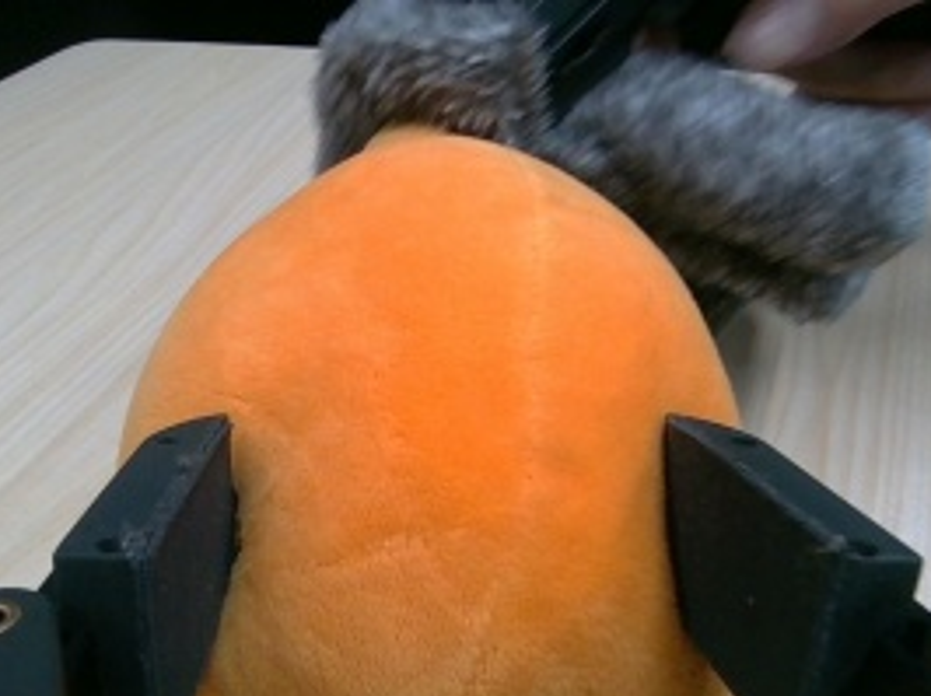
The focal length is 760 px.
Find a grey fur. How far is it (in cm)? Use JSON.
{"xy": [768, 183], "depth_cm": 14.9}
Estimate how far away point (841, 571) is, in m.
0.066
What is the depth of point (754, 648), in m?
0.077
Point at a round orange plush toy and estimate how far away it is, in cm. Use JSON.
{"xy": [442, 341], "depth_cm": 9.0}
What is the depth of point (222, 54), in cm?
52.1
